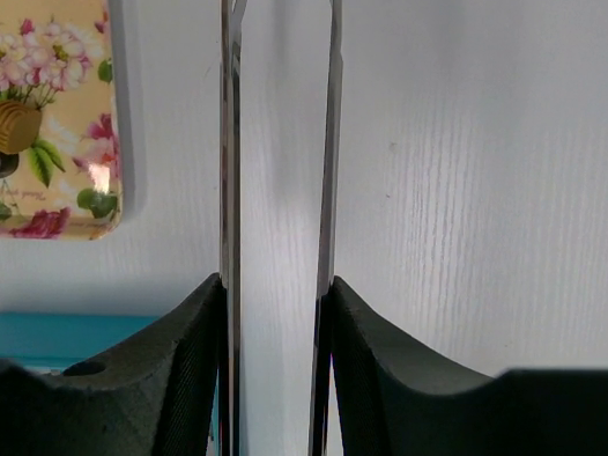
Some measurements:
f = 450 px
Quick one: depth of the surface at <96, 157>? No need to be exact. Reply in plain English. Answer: Somewhere near 27 centimeters.
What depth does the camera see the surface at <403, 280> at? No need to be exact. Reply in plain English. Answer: Around 28 centimeters.
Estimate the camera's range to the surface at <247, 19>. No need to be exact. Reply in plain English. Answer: It's 24 centimeters away.
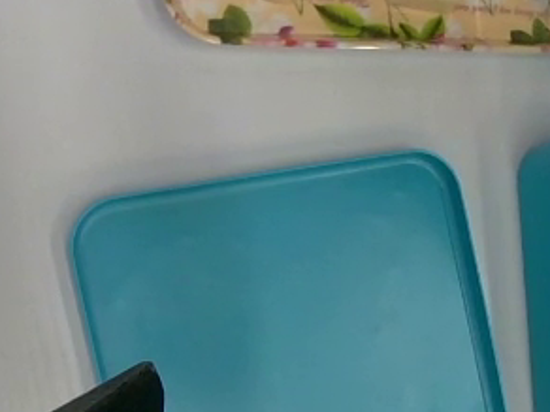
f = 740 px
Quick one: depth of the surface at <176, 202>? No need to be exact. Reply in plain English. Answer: Somewhere near 34 centimeters.
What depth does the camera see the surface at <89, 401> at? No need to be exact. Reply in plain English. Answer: Around 13 centimeters.
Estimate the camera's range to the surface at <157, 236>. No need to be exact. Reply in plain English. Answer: It's 34 centimeters away.
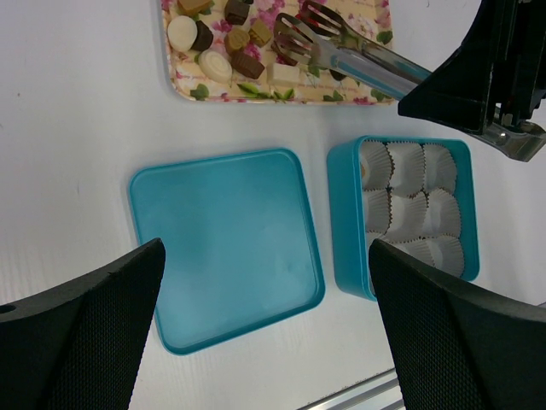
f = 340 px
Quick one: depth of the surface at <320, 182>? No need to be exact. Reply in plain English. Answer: Somewhere near 40 centimeters.
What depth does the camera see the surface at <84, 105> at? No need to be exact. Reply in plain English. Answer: Around 31 centimeters.
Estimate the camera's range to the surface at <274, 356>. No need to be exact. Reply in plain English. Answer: It's 37 centimeters away.
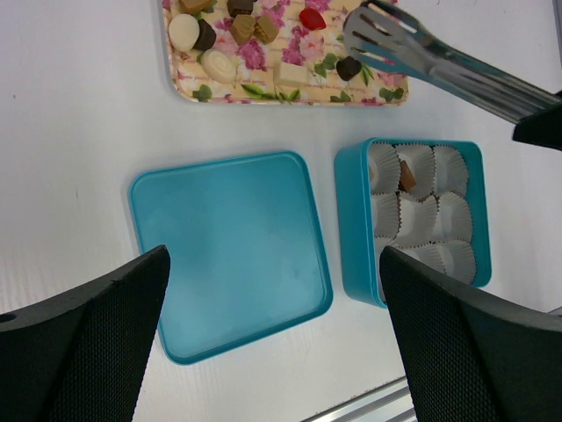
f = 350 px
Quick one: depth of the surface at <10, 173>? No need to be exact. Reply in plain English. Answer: Somewhere near 28 centimeters.
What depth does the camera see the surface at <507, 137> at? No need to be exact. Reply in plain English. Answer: Around 54 centimeters.
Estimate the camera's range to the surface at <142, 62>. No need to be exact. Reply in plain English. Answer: It's 33 centimeters away.
